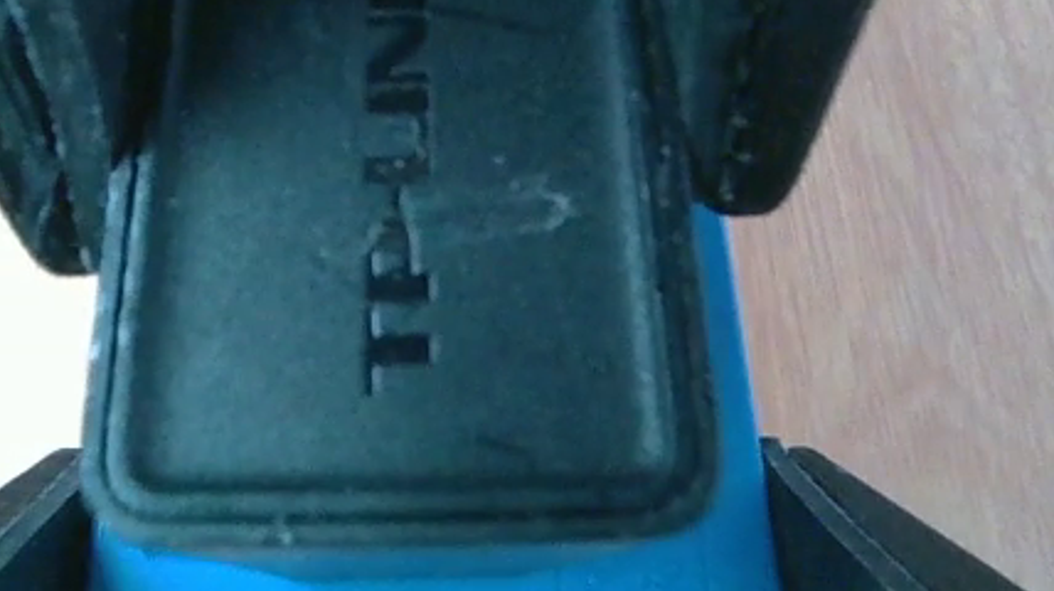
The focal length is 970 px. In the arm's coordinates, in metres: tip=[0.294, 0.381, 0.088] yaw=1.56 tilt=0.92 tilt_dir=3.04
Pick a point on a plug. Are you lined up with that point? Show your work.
Plug: pixel (397, 328)
Where the gripper would land if lowered straight down: (432, 503)
Offset right in the picture ~ -0.008 m
Offset up in the picture ~ -0.001 m
Picture right, in the arm's axes = (cos(yaw), sin(yaw)) = (cos(1.56), sin(1.56)) = (0.011, 1.000)
Picture up, in the arm's axes = (-sin(yaw), cos(yaw)) = (-1.000, 0.011)
Move = offset right * picture right + offset up * picture up = -0.008 * (0.011, 1.000) + (-0.001) * (-1.000, 0.011) = (0.001, -0.008) m
Goal = tip + move = (0.294, 0.381) + (0.001, -0.008) = (0.295, 0.373) m
Length of the move = sqrt(0.001**2 + (-0.008)**2) = 0.008 m
Lined up (within 0.02 m)? 0.008 < 0.02, so yes
